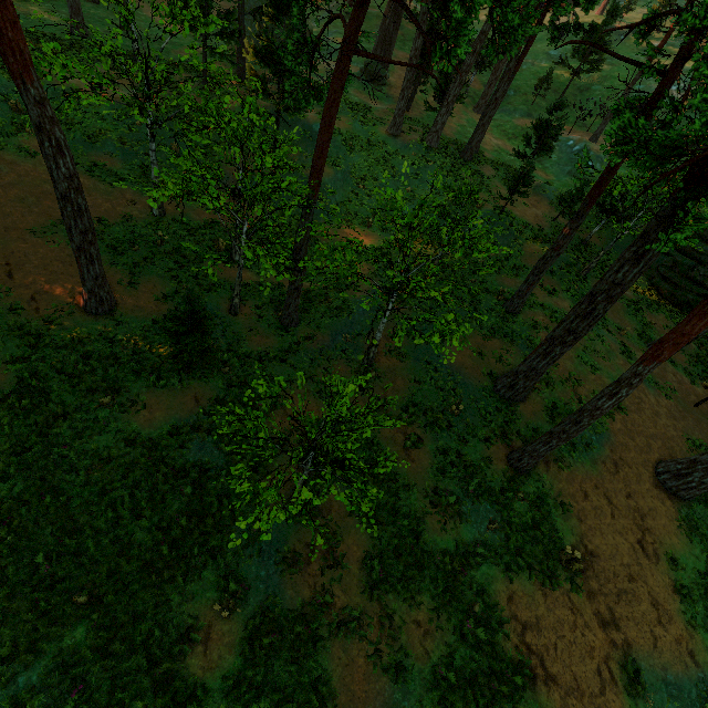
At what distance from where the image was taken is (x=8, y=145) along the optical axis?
17.4 meters

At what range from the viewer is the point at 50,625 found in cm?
773

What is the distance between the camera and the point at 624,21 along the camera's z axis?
5416 centimetres

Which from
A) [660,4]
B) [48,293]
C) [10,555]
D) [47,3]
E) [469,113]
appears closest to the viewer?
[10,555]

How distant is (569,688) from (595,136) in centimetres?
4604

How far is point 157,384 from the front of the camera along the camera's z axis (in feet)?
39.1

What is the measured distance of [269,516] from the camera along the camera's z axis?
6371 mm

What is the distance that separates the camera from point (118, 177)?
19.0 meters

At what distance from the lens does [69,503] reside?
9359 millimetres

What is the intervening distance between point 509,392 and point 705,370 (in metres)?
15.5

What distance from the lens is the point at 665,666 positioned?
1037cm

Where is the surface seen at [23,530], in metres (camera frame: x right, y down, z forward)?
(-8.13, 4.35, 8.72)

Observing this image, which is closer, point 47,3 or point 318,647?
point 318,647

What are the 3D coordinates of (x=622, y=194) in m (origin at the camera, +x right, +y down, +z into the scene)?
(18.59, -11.08, 24.53)

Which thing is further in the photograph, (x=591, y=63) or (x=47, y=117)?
(x=591, y=63)

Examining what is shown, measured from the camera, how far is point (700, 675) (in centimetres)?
1030

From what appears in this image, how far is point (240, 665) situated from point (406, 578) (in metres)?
4.65

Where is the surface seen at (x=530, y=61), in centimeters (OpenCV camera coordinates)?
(2330, -3864, 4675)

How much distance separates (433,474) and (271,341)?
8573 mm

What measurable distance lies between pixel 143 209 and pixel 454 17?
670 inches

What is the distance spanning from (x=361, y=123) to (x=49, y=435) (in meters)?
29.1

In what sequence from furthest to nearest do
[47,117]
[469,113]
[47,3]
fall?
[469,113] → [47,3] → [47,117]

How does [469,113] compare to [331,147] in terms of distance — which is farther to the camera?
[469,113]
